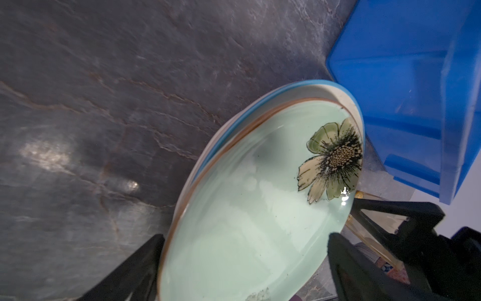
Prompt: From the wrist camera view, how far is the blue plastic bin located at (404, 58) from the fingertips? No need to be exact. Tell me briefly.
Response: Something like 6 inches.

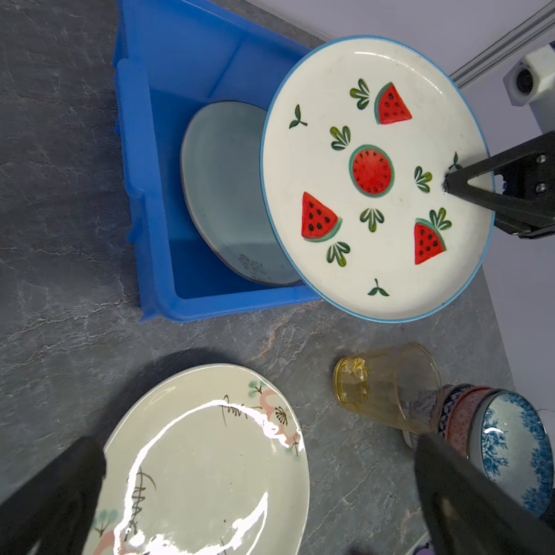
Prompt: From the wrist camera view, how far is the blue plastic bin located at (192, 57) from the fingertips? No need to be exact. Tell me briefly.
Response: Something like 13 inches.

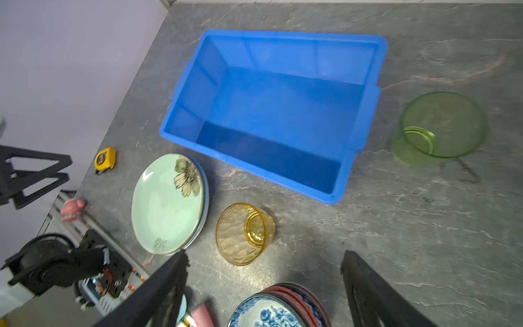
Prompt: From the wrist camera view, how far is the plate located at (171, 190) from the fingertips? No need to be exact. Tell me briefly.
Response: Something like 16 inches.

